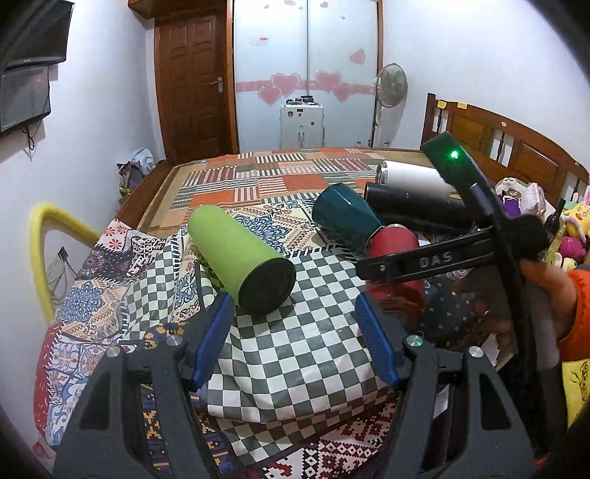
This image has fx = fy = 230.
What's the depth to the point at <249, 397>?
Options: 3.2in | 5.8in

5.8in

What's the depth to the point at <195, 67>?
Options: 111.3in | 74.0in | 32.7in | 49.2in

74.0in

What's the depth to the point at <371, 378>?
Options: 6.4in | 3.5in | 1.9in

6.4in

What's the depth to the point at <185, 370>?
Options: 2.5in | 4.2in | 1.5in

2.5in

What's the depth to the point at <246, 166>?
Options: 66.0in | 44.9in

44.9in

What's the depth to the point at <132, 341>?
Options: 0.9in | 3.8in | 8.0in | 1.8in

8.0in

